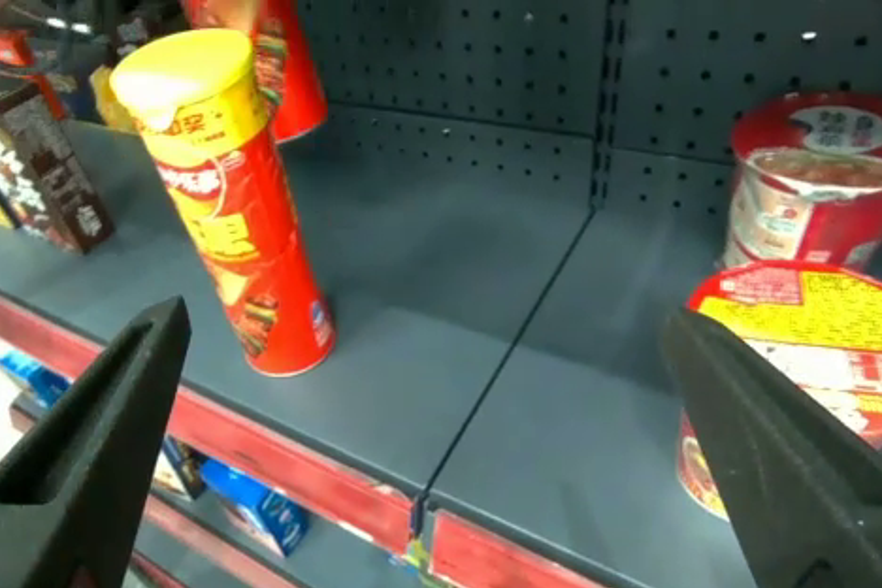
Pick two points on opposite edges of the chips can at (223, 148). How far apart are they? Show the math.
True size ≈ 20.9 cm
Edge pixels: (168, 38), (325, 353)
Apparent size = sqrt((325 - 168)^2 + (353 - 38)^2) = 352 px
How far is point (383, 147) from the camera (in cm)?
58.1
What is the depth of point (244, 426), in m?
0.407
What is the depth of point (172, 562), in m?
1.132
